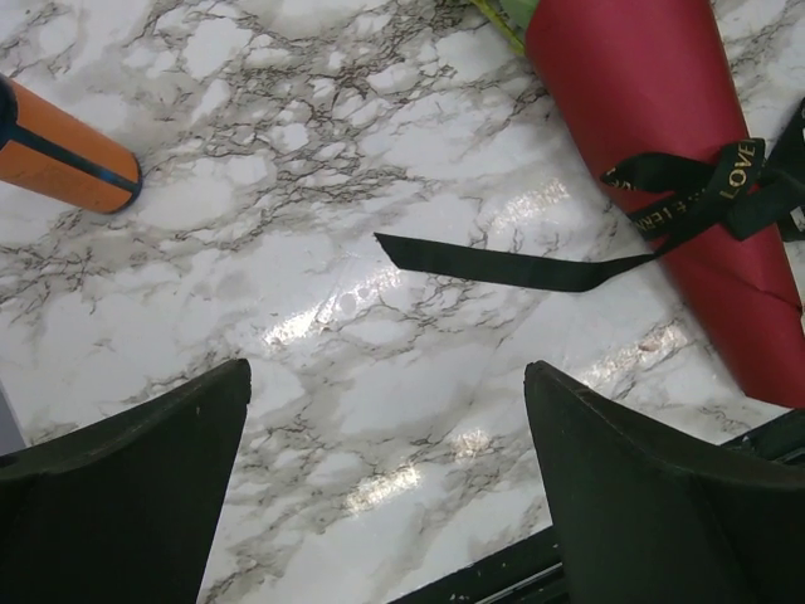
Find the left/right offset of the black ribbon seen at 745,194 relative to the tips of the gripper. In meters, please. 0.210 meters to the right.
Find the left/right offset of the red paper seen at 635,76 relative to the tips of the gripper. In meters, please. 0.152 meters to the right.
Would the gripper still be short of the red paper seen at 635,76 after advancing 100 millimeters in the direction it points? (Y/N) Y.
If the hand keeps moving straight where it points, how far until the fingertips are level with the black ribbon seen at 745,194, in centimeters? 15.8 centimeters.
